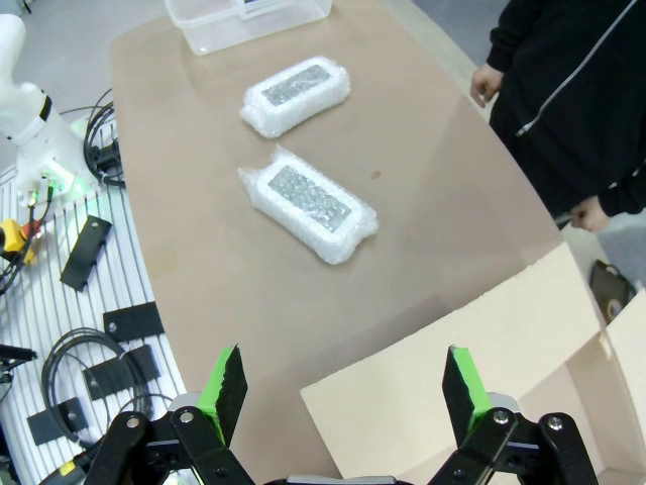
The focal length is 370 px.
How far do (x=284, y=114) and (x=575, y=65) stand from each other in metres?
0.50

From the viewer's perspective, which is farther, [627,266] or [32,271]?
[627,266]

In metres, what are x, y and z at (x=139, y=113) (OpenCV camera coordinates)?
(-0.327, -0.245, 0.565)

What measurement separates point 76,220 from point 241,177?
44.7 centimetres

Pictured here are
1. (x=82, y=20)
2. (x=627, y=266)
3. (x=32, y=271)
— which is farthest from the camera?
(x=82, y=20)

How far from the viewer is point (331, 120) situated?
55.9 centimetres

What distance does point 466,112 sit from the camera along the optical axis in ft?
1.89

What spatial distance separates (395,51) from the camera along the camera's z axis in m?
0.62

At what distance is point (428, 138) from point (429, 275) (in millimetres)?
227

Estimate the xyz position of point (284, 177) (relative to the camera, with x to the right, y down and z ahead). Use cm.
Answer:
(-5.0, -9.5, 46.5)

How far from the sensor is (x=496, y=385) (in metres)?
0.32

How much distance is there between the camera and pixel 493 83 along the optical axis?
27.38 inches

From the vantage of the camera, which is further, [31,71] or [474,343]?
[31,71]

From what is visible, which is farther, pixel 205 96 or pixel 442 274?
pixel 205 96

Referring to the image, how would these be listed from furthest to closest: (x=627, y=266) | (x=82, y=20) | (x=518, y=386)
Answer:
(x=82, y=20) > (x=627, y=266) > (x=518, y=386)

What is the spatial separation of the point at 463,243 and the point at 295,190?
0.810 ft

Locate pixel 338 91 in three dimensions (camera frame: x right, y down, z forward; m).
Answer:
(0.025, -0.252, 0.540)

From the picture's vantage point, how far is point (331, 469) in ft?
1.29

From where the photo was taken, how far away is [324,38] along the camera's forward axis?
2.069 feet

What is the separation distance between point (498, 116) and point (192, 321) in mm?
748

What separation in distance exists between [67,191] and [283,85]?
527 mm

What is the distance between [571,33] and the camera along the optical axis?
0.44 metres

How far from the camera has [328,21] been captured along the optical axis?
2.132ft
